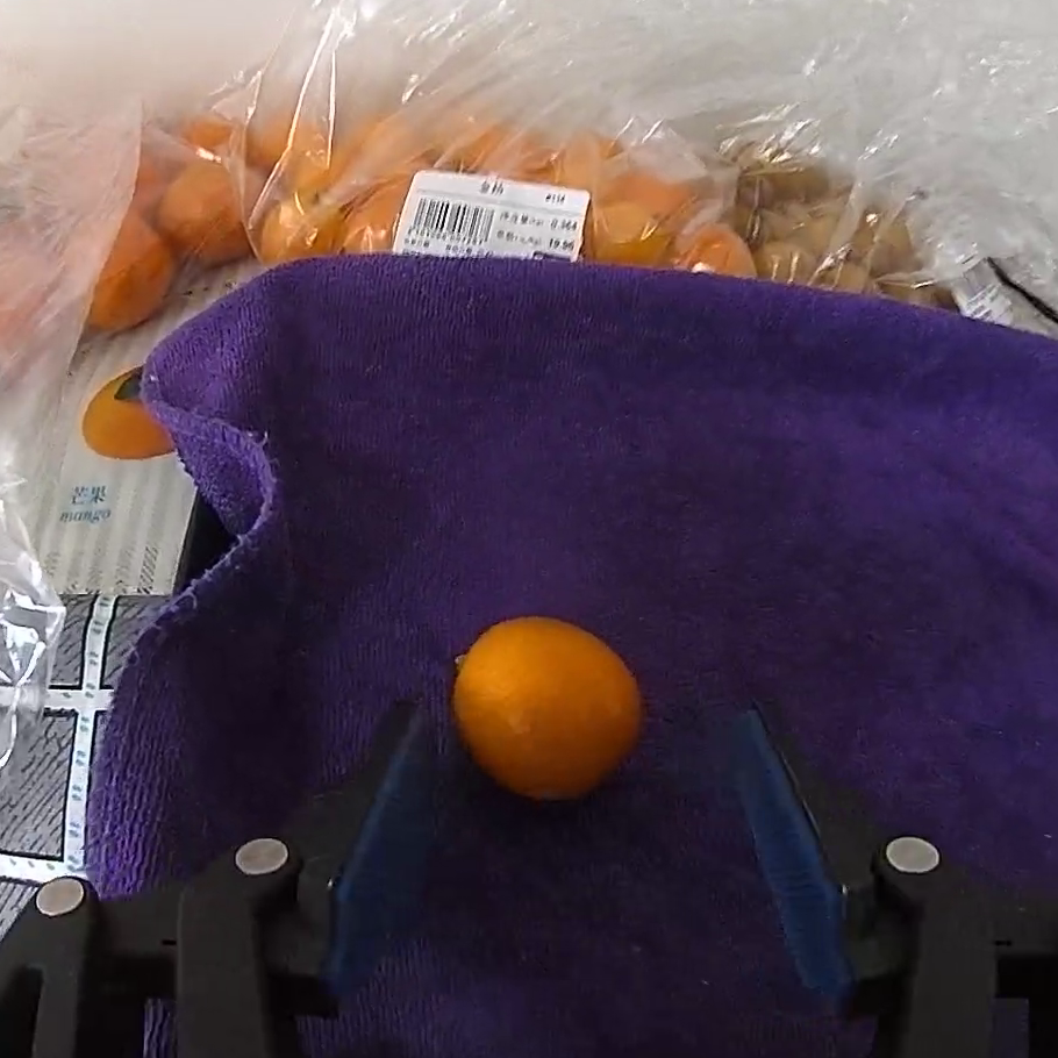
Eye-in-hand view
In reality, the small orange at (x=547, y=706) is 0.034 meters wide.
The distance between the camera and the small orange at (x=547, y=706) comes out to 0.119 meters.
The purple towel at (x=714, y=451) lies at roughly 0.190 meters from the camera.
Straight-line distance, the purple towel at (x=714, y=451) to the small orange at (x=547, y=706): 0.097 meters.
